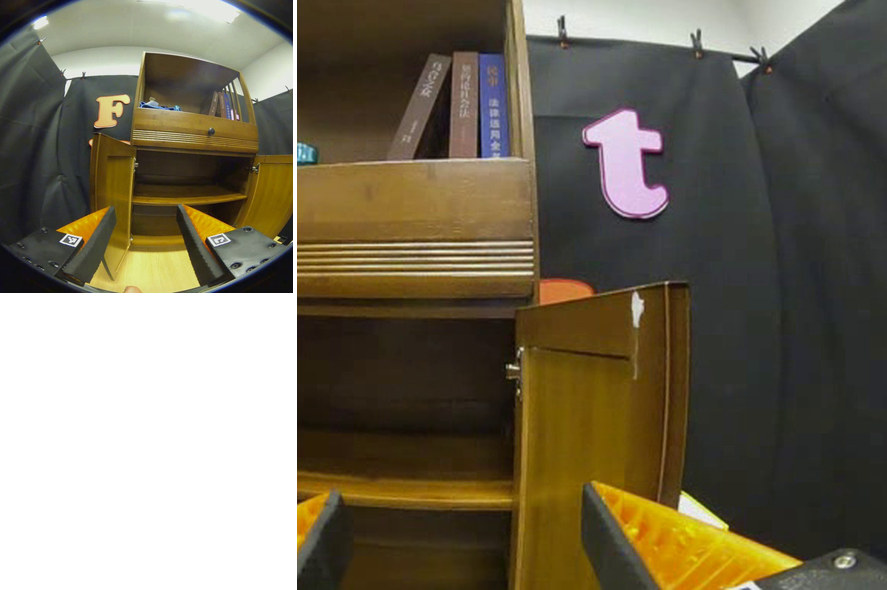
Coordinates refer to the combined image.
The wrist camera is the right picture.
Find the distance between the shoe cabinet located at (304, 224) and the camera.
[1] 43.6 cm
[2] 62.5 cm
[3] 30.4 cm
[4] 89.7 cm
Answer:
1
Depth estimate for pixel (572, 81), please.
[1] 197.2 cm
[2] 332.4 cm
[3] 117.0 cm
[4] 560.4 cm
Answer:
3
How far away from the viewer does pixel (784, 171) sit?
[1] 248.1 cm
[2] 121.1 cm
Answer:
2
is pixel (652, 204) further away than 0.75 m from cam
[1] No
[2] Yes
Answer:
2
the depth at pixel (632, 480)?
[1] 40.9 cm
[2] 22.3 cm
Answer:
2
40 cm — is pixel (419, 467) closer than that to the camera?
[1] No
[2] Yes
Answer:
1
